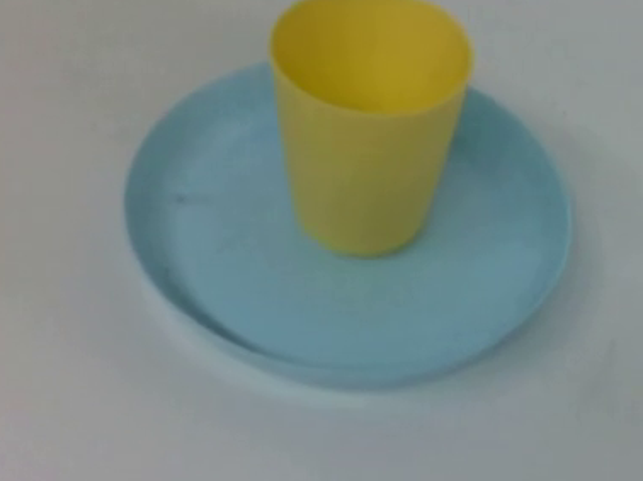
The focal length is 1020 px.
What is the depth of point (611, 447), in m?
0.380
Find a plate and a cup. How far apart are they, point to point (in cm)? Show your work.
Plate: pixel (313, 313), depth ≈ 40.7 cm
Cup: pixel (373, 65), depth ≈ 42.3 cm
Gap across the image ≈ 10.5 cm
Depth gap = 42.3 - 40.7 = 1.6 cm
Distance = sqrt(gap across the image^2 + depth gap^2) = sqrt(10.5^2 + 1.6^2) = 10.6 cm
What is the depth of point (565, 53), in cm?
51.5
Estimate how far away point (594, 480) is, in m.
0.371
